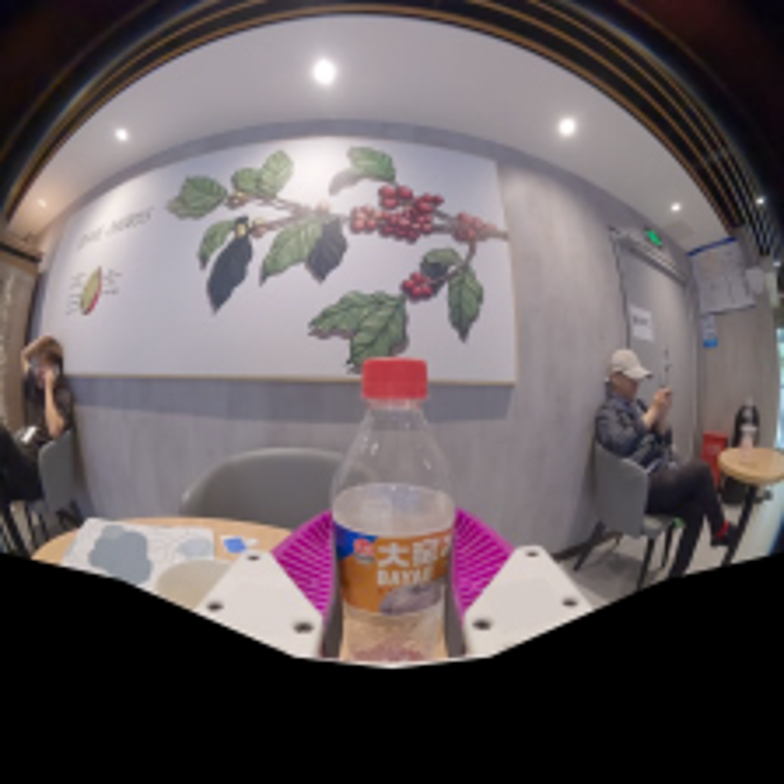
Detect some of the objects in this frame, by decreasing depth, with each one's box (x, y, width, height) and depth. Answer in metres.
white paper notice: [630, 304, 24, 36]; 1.498 m
white baseball cap: [609, 350, 42, 32]; 1.255 m
coffee plant wall picture: [52, 136, 466, 249]; 1.105 m
gray chair: [574, 441, 102, 151]; 1.027 m
gray chair: [178, 448, 165, 80]; 0.996 m
round wooden table: [32, 518, 258, 46]; 0.412 m

